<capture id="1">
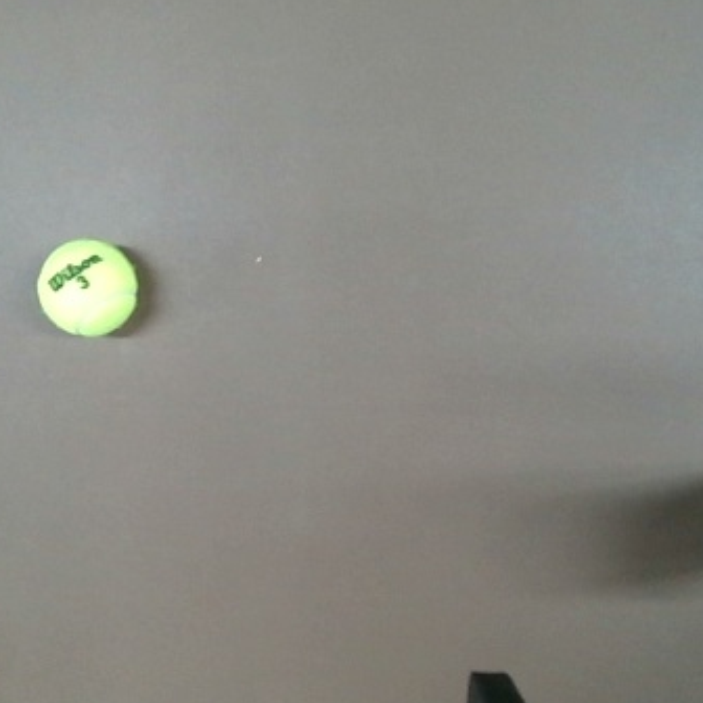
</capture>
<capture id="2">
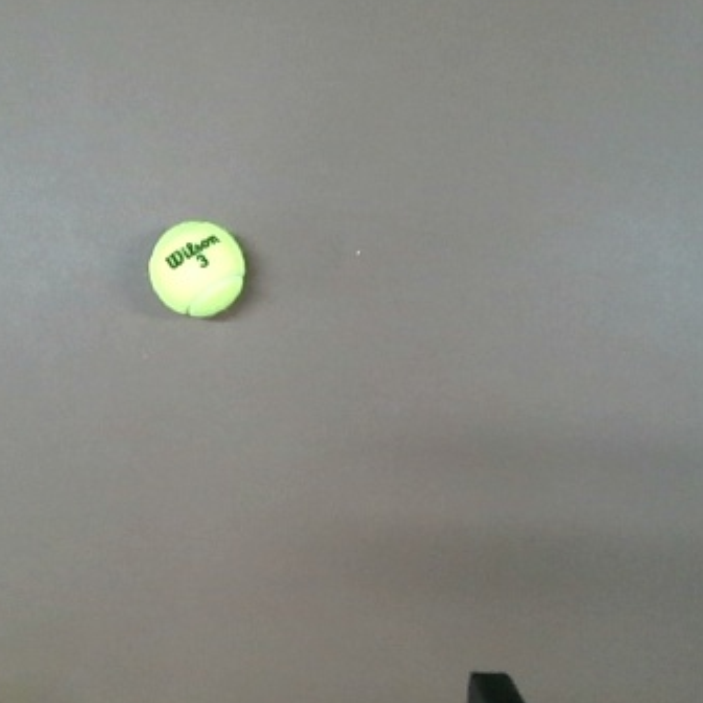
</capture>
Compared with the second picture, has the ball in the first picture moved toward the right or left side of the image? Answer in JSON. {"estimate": "left"}
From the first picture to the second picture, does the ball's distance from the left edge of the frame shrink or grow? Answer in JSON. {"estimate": "grow"}
